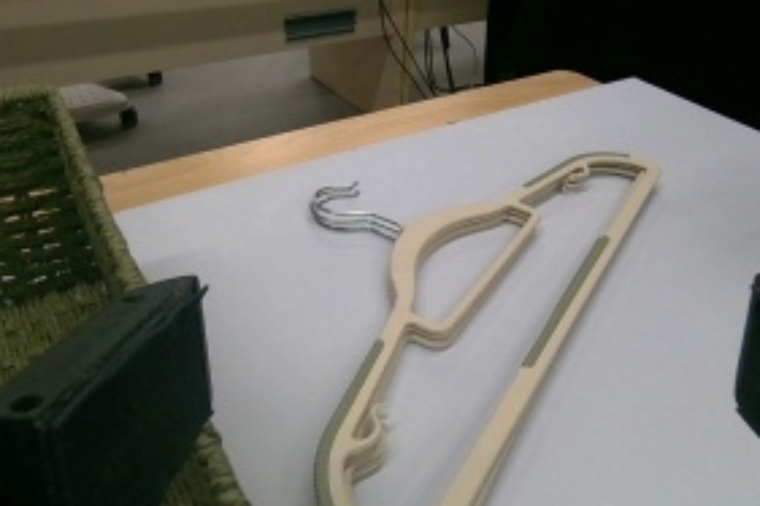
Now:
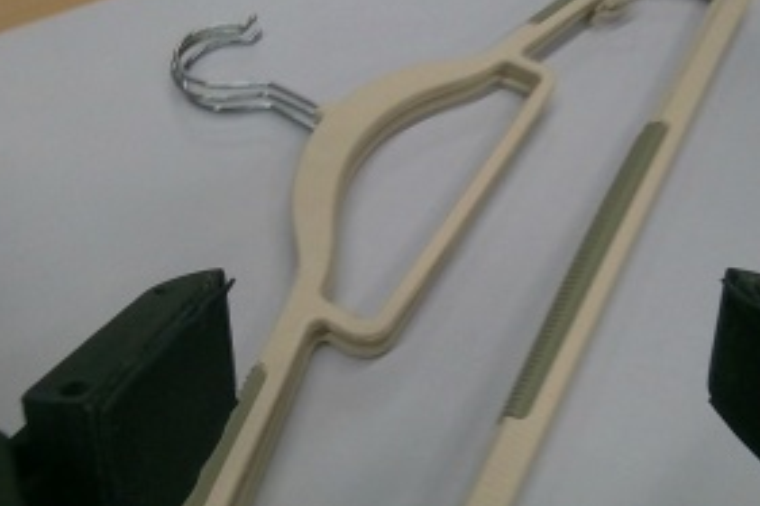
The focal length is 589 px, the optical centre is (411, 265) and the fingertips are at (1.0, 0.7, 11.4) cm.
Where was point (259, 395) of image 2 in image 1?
[381, 351]
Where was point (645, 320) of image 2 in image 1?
[603, 334]
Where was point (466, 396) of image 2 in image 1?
[497, 363]
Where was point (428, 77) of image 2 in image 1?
[466, 211]
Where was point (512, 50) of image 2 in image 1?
[514, 199]
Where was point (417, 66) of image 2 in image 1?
[458, 207]
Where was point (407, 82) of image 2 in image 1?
[454, 213]
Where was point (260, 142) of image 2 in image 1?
[364, 245]
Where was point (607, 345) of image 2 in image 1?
[580, 342]
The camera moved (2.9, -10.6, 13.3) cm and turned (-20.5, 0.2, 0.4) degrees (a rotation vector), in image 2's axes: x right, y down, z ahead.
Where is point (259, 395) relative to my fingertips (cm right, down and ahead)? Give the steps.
In image 1: (381, 351)
Lens distortion: small
Corrected for the turn = (381, 351) rotated by (20.5, -0.2, -0.4) degrees = (378, 138)
Parallax in y = 138 - 395 = -257 px
Pixels from centre = 138 - 265 = -127 px
Depth = (focal length * move down - pixels from centre * move ahead) / parallax = (589 * (-10.6) - (-127) * 13.3) / (-257) = (-6243.4 - (-1689.1)) / (-257) = -4554.3 / (-257) = 17.7 cm
Right of the camera = (x - centre x) * depth / focal length = (259 - 411) * 17.7 / 589 = -4.6 cm
Down from the camera = (y - centre y) * depth / focal length = (395 - 265) * 17.7 / 589 = 3.9 cm
Offset = (right, down, depth) - fingertips = (-4.6, 3.9, 17.7) - (1.0, 0.7, 11.4) = (-5.6, 3.2, 6.3) cm
Between the fingers? no
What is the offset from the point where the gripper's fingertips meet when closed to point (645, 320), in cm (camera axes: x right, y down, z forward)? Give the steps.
In image 1: (603, 334)
Lens distortion: small
Corrected for the turn = (603, 334) rotated by (20.5, -0.2, -0.4) degrees = (605, 119)
Parallax in y = 119 - 320 = -201 px
Pixels from centre = 119 - 265 = -146 px
Depth = (focal length * move down - pixels from centre * move ahead) / parallax = (589 * (-10.6) - (-146) * 13.3) / (-201) = (-6243.4 - (-1941.8)) / (-201) = -4301.6 / (-201) = 21.4 cm
Right of the camera = (x - centre x) * depth / focal length = (645 - 411) * 21.4 / 589 = 8.5 cm
Down from the camera = (y - centre y) * depth / focal length = (320 - 265) * 21.4 / 589 = 2.0 cm
Offset = (right, down, depth) - fingertips = (8.5, 2.0, 21.4) - (1.0, 0.7, 11.4) = (7.5, 1.3, 10.0) cm
Between the fingers? no
